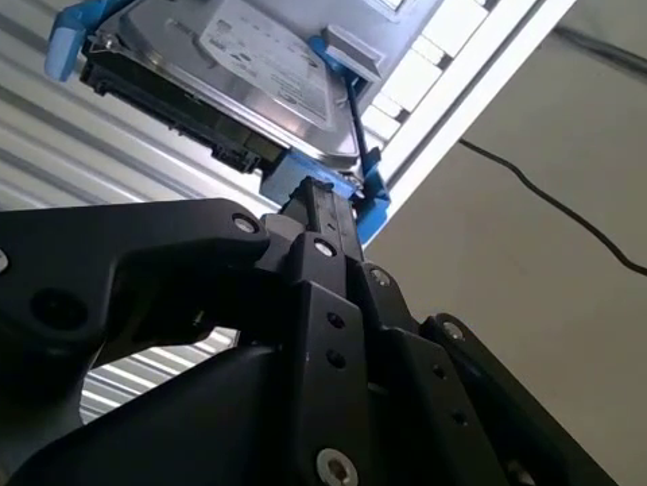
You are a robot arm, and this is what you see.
Which is closer to the camera if you compare pixel (406, 253) and pixel (344, 481)?
Answer:
pixel (344, 481)
Which is closer to the camera if you compare pixel (585, 184) and pixel (165, 424)?
Answer:
pixel (165, 424)
Which is closer to the camera if you compare pixel (163, 62) and pixel (593, 135)?
Answer:
pixel (163, 62)
the camera and pixel (631, 172) more than 3 m apart?
Answer:
nope
how far pixel (165, 424) from pixel (585, 184)
Answer:
about 1.39 m
Distance from pixel (631, 172) to pixel (163, 62)?
Answer:
about 1.37 m
